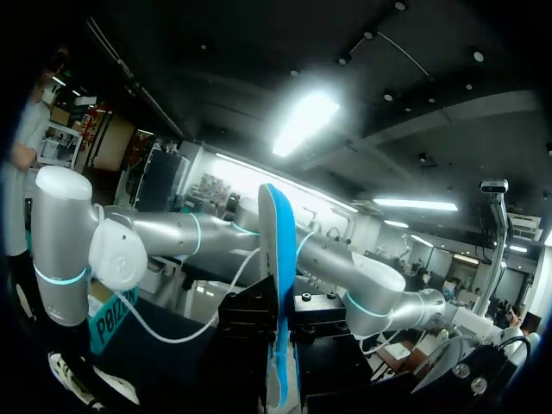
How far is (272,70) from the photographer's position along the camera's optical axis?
6.600 feet

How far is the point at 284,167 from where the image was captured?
5537 mm

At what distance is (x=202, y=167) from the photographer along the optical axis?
5298 millimetres

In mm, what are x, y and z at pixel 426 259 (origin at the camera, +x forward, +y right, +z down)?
(4904, 5095, 1630)

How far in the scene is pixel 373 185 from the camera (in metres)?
4.89

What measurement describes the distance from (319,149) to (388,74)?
8.600 ft

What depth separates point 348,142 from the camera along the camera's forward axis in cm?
313.8

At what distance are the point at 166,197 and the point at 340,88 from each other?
2513 mm

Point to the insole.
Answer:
(278, 260)

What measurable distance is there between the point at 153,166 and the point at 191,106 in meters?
3.25

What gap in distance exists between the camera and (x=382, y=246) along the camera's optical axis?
18.906ft

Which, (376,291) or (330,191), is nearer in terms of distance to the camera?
(376,291)

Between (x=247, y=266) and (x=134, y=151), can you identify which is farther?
(x=134, y=151)

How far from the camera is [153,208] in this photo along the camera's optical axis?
1422 millimetres

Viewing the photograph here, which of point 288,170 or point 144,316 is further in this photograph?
point 288,170

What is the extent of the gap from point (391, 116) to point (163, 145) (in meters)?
5.68

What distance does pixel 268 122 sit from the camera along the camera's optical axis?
3523mm

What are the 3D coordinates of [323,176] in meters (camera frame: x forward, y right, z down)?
(5.681, 1.242, -1.202)
